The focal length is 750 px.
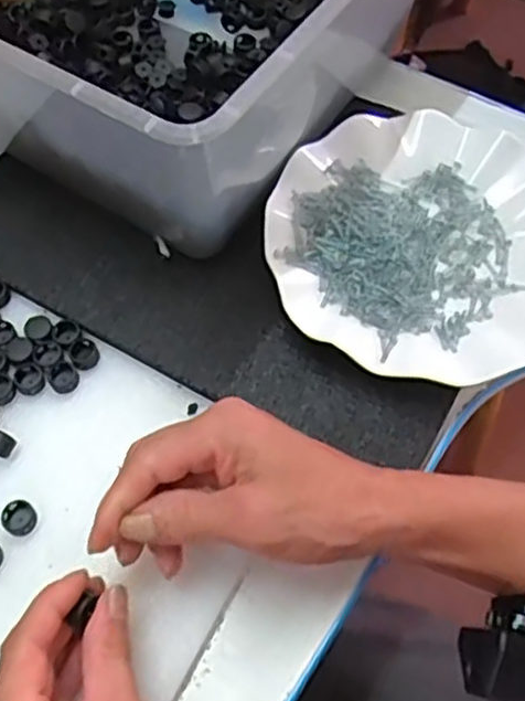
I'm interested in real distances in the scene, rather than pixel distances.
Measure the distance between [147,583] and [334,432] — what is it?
12.6 centimetres

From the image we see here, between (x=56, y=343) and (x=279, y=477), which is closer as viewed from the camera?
(x=279, y=477)

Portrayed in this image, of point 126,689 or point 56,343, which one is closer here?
point 126,689

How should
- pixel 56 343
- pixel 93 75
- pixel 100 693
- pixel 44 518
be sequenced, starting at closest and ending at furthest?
1. pixel 100 693
2. pixel 44 518
3. pixel 56 343
4. pixel 93 75

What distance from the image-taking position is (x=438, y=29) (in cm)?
147.8

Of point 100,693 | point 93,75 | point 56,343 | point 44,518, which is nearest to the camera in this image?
point 100,693

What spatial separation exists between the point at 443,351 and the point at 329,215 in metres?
0.10

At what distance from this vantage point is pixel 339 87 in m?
0.54

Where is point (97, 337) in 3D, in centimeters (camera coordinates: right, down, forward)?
(-9.9, -0.8, 44.8)

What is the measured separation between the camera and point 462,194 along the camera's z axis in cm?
47.9

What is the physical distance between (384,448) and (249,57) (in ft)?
0.98

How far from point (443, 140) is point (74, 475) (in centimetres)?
30.7

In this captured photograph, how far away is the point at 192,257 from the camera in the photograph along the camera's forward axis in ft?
1.52

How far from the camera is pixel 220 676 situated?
0.38 meters

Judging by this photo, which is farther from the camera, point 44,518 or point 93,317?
point 93,317

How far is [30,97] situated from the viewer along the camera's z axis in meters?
0.39

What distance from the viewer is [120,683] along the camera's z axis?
1.079 ft

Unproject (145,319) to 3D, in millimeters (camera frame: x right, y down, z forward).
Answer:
(-71, -19, 448)

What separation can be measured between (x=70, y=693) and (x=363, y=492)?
0.540 ft

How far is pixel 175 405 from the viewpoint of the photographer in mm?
432

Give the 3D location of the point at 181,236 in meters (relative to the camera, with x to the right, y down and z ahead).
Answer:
(-0.049, -0.069, 0.453)

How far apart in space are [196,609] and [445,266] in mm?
240

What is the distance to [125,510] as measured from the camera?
34.4 centimetres
